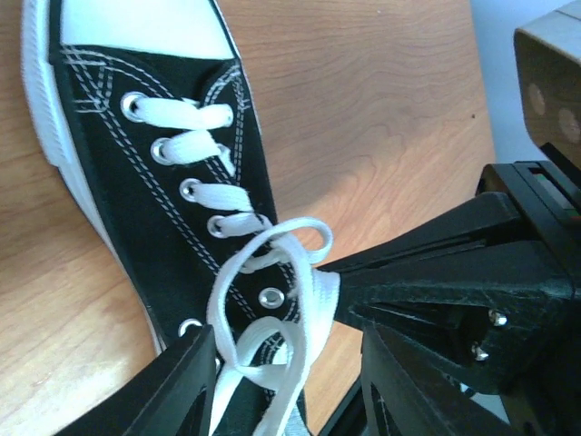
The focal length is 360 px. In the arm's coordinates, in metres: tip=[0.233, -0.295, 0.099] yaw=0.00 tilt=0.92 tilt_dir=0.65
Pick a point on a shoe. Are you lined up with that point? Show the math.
Shoe: pixel (136, 84)
Spot straight below the gripper: (289, 347)
Offset right in the image ≈ -0.024 m
Offset up in the image ≈ 0.079 m
Image right, in the arm's axes = (cos(yaw), sin(yaw)) = (cos(0.00), sin(0.00)) = (1.000, 0.000)
Image up, in the arm's axes = (-sin(yaw), cos(yaw)) = (0.000, 1.000)
Move = offset right × image right + offset up × image up = -0.024 × (1.000, 0.000) + 0.079 × (0.000, 1.000) = (-0.024, 0.079) m
Goal = tip + move = (0.233, -0.295) + (-0.024, 0.079) = (0.209, -0.216) m
Length of the move = √((-0.024)² + 0.079²) = 0.083 m
Lined up (within 0.02 m)? 0.083 ≥ 0.02, so no
